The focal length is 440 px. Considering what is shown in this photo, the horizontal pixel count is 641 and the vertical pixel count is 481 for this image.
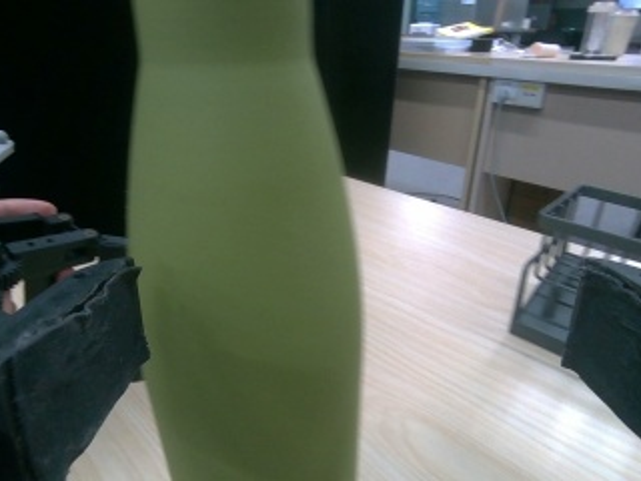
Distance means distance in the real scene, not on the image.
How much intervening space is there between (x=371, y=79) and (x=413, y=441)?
1385 mm

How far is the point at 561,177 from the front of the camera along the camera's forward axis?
1.535 m

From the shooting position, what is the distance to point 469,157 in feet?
5.640

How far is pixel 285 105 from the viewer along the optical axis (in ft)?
0.334

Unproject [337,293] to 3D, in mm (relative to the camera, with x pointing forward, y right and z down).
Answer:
(119, 5, 14)

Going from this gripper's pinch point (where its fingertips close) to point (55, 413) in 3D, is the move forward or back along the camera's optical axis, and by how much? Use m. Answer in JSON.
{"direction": "back", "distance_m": 0.051}

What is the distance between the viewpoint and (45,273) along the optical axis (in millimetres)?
249

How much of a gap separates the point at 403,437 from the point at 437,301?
155 mm

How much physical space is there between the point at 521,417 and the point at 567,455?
32 mm

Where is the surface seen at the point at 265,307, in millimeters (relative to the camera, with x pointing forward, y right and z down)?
(110, -14, 17)

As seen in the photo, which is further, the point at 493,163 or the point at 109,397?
the point at 493,163

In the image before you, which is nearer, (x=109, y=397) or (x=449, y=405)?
(x=109, y=397)

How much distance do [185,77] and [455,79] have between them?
69.04 inches

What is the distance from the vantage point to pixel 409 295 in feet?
1.329

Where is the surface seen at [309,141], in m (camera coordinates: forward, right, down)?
(0.108, -0.003, -0.024)

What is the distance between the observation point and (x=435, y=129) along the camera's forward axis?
179.4 cm

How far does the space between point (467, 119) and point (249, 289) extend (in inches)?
68.76

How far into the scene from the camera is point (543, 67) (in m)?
1.446

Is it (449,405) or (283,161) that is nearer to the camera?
(283,161)

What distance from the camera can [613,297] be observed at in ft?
0.253

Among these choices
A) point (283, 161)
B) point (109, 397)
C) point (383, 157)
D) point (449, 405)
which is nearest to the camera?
point (109, 397)

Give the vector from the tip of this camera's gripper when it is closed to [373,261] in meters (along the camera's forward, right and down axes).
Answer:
(0.351, 0.049, 0.016)

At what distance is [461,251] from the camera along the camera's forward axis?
0.482 m

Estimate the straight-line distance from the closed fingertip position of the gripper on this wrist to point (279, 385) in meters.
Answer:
0.038

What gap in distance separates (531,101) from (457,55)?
0.335 meters

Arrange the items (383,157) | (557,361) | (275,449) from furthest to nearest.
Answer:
(383,157) → (557,361) → (275,449)

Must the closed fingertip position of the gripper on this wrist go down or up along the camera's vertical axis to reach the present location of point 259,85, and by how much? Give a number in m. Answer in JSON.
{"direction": "up", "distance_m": 0.042}
